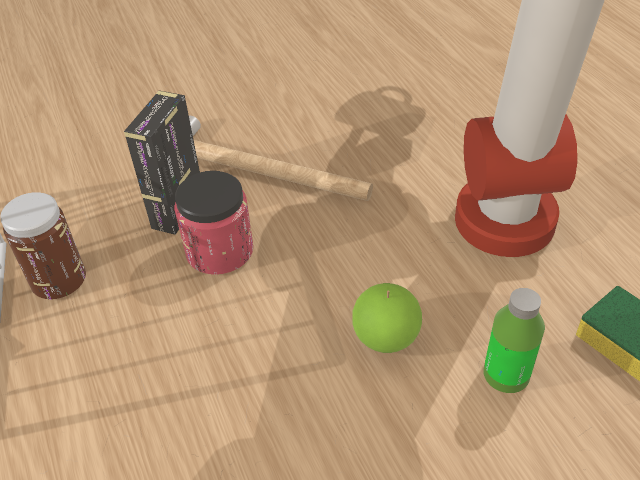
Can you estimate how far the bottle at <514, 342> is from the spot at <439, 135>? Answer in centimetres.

Approximately 45.9 cm

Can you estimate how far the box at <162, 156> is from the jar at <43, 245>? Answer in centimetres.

Approximately 17.6 cm

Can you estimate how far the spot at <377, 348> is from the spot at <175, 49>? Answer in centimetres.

Approximately 74.6 cm

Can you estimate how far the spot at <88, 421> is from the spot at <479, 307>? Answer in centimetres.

Approximately 46.6 cm

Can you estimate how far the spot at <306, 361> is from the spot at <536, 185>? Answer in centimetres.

Approximately 34.1 cm

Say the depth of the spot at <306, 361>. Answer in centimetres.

Approximately 85.4 cm

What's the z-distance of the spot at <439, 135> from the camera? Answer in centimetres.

Approximately 112.9 cm

